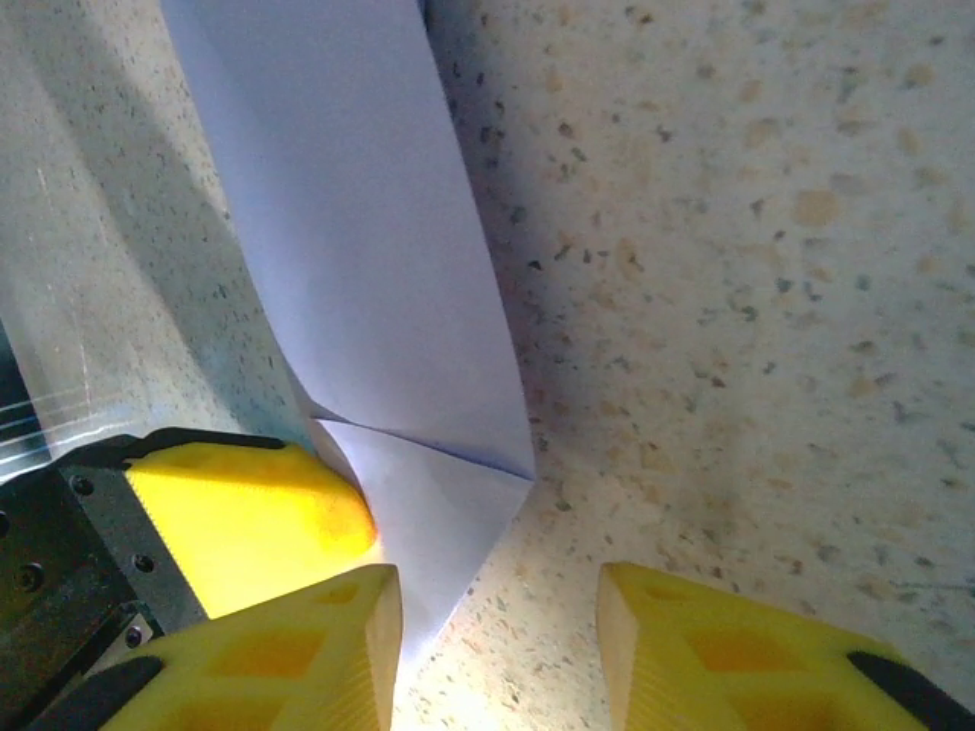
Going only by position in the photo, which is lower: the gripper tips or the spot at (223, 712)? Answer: The spot at (223, 712).
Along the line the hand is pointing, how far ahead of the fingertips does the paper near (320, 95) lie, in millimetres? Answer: 54 millimetres.
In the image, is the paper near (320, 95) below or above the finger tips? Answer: Above.
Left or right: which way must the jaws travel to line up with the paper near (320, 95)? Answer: Left.
